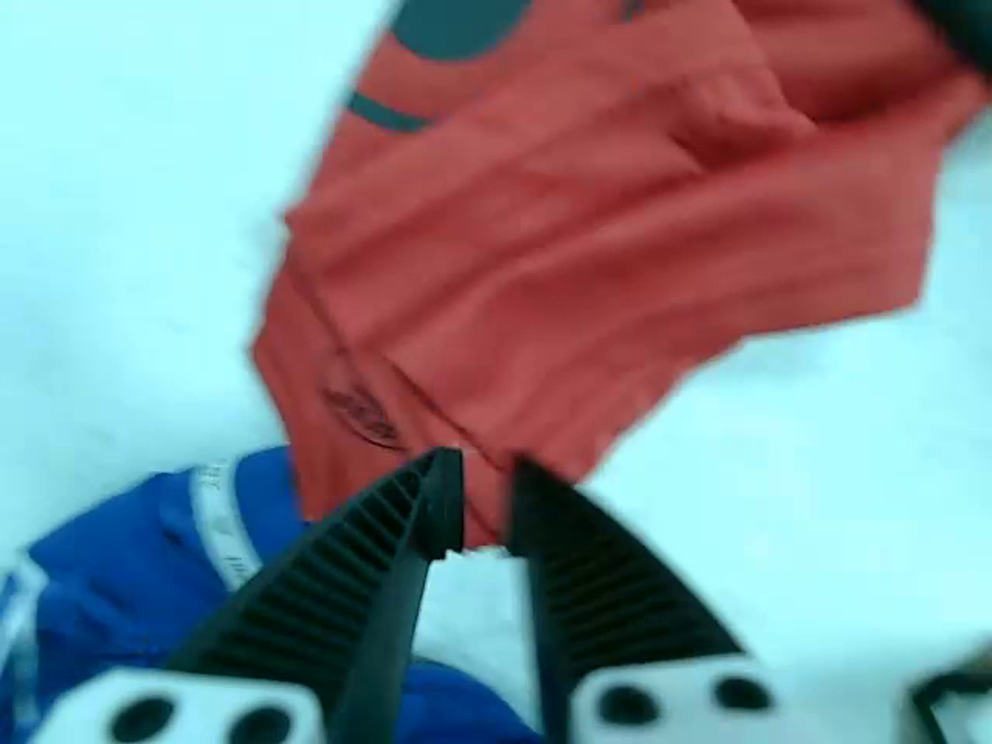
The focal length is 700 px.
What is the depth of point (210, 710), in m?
0.071
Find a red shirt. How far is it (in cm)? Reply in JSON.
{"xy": [620, 233], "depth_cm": 15.5}
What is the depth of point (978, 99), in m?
0.151
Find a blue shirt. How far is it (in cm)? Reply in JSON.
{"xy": [141, 575], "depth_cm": 20.1}
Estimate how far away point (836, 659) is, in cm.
23.9
